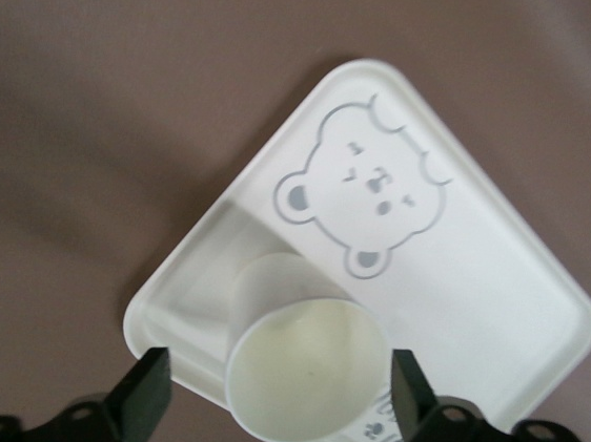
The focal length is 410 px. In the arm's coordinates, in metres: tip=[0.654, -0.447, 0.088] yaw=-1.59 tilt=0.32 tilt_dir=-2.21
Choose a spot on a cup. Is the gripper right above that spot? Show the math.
Cup: at (303, 367)
Going straight down, the gripper lands at: (250, 283)
Offset right in the picture: about 0.020 m
Offset up in the picture: about -0.029 m
Picture right, in the arm's axes = (cos(yaw), sin(yaw)) = (cos(-1.59), sin(-1.59)) = (-0.019, -1.000)
Picture up, in the arm's axes = (-sin(yaw), cos(yaw)) = (1.000, -0.019)
Move = offset right * picture right + offset up * picture up = 0.020 * (-0.019, -1.000) + (-0.029) * (1.000, -0.019) = (-0.029, -0.019) m
New position = tip + move = (0.654, -0.447) + (-0.029, -0.019) = (0.625, -0.466) m
Distance to move = sqrt((-0.029)^2 + (-0.019)^2) = 0.035 m
Lined up (within 0.02 m)? 0.035 >= 0.02, so no
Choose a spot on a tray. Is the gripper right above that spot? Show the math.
Tray: at (492, 291)
Going straight down, the gripper lands at: (250, 283)
Offset right in the picture: about 0.177 m
Offset up in the picture: about -0.029 m
Picture right, in the arm's axes = (cos(yaw), sin(yaw)) = (cos(-1.59), sin(-1.59)) = (-0.019, -1.000)
Picture up, in the arm's axes = (-sin(yaw), cos(yaw)) = (1.000, -0.019)
Move = offset right * picture right + offset up * picture up = 0.177 * (-0.019, -1.000) + (-0.029) * (1.000, -0.019) = (-0.032, -0.176) m
New position = tip + move = (0.654, -0.447) + (-0.032, -0.176) = (0.622, -0.623) m
Distance to move = sqrt((-0.032)^2 + (-0.176)^2) = 0.179 m
Lined up (within 0.02 m)? 0.179 >= 0.02, so no
